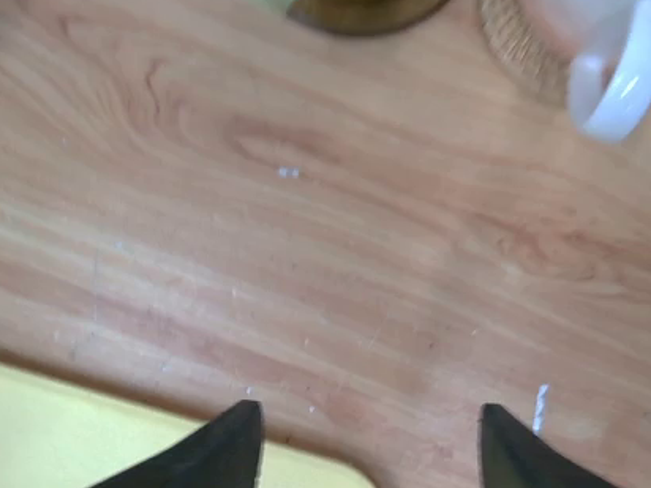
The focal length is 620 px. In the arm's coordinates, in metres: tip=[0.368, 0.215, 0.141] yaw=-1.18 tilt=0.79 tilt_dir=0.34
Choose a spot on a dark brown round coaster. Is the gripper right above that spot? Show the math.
Dark brown round coaster: pixel (362, 2)
Where the gripper would land: (365, 359)
Offset right in the image: about -0.001 m
Offset up in the image: about 0.150 m
Image right, in the arm's axes = (cos(yaw), sin(yaw)) = (cos(-1.18), sin(-1.18)) = (0.381, -0.925)
Image up, in the arm's axes = (-sin(yaw), cos(yaw)) = (0.925, 0.381)
Move = offset right * image right + offset up * image up = -0.001 * (0.381, -0.925) + 0.150 * (0.925, 0.381) = (0.138, 0.058) m
Target = tip + move = (0.368, 0.215) + (0.138, 0.058) = (0.506, 0.273) m
Distance to move = sqrt(0.138^2 + 0.058^2) = 0.150 m
Lined up (within 0.02 m)? 0.150 >= 0.02, so no
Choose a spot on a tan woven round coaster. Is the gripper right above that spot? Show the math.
Tan woven round coaster: pixel (517, 46)
Where the gripper would land: (365, 359)
Offset right in the image: about 0.065 m
Offset up in the image: about 0.136 m
Image right, in the arm's axes = (cos(yaw), sin(yaw)) = (cos(-1.18), sin(-1.18)) = (0.381, -0.925)
Image up, in the arm's axes = (-sin(yaw), cos(yaw)) = (0.925, 0.381)
Move = offset right * image right + offset up * image up = 0.065 * (0.381, -0.925) + 0.136 * (0.925, 0.381) = (0.151, -0.008) m
Target = tip + move = (0.368, 0.215) + (0.151, -0.008) = (0.519, 0.207) m
Distance to move = sqrt(0.151^2 + (-0.008)^2) = 0.151 m
Lined up (within 0.02 m)? 0.151 >= 0.02, so no
